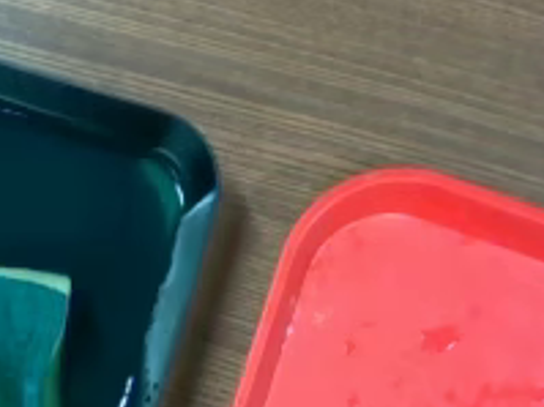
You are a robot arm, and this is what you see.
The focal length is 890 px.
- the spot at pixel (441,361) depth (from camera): 34 centimeters.
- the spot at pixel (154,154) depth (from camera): 33 centimeters.
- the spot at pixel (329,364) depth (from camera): 33 centimeters.
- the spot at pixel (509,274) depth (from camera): 35 centimeters.
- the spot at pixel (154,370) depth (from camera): 32 centimeters.
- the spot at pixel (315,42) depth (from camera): 36 centimeters.
